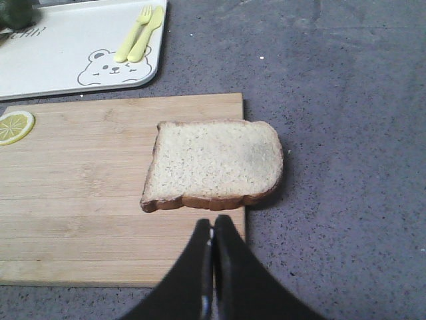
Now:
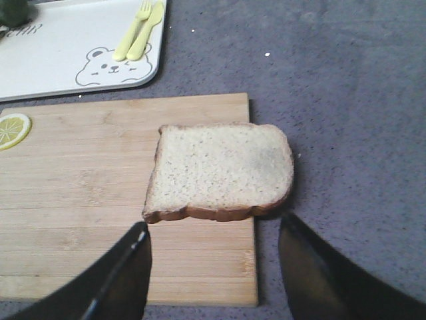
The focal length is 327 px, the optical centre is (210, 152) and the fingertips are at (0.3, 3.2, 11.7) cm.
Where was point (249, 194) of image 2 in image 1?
[241, 184]
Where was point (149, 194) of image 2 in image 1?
[147, 184]
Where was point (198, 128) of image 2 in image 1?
[194, 124]
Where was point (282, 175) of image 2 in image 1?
[272, 167]
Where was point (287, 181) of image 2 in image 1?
[277, 173]
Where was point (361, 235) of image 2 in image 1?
[344, 223]
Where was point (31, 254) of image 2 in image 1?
[33, 240]
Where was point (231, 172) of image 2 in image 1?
[225, 164]
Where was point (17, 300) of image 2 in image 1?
[18, 283]
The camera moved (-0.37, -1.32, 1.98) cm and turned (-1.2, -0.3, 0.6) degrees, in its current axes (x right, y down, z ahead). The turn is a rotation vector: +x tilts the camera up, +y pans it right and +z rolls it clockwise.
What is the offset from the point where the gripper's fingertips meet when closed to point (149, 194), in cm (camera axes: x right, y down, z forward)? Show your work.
Same point in image 1: (147, 184)
Lens distortion: small
Without the rotation = (147, 184) rotated by (1.2, 0.3, -0.6) degrees = (149, 178)
Disparity in y = 178 - 194 = -16 px
Pixels from centre = 178 - 152 = 26 px
Depth = (focal length × move down - pixels from centre × move ahead) / disparity = (327 × (-1.32) - 26 × 1.98) / (-16) = (-431.64 - 51.48) / (-16) = -483.12 / (-16) = 30.2 cm
Right of the camera = (x - centre x) × depth / focal length = (149 - 210) × 30.2 / 327 = -5.6 cm
Down from the camera = (y - centre y) × depth / focal length = (194 - 152) × 30.2 / 327 = 3.9 cm
Offset = (right, down, depth) - fingertips = (-5.6, 3.9, 30.2) - (0.3, 3.2, 11.7) = (-5.9, 0.7, 18.5) cm
Would the fingertips close on that exact spot? no
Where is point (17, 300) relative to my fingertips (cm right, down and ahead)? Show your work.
Same point in image 1: (18, 283)
Lens distortion: small
Without the rotation = (18, 283) rotated by (1.2, 0.3, -0.6) degrees = (23, 277)
Disparity in y = 277 - 300 = -23 px
Pixels from centre = 277 - 152 = 125 px
Depth = (focal length × move down - pixels from centre × move ahead) / disparity = (327 × (-1.32) - 125 × 1.98) / (-23) = (-431.64 - 247.5) / (-23) = -679.14 / (-23) = 29.5 cm
Right of the camera ≈ -17.2 cm
Down from the camera ≈ 13.3 cm
Offset = (right, down, depth) - fingertips = (-17.2, 13.3, 29.5) - (0.3, 3.2, 11.7) = (-17.5, 10.1, 17.8) cm
Would the fingertips close on that exact spot? no
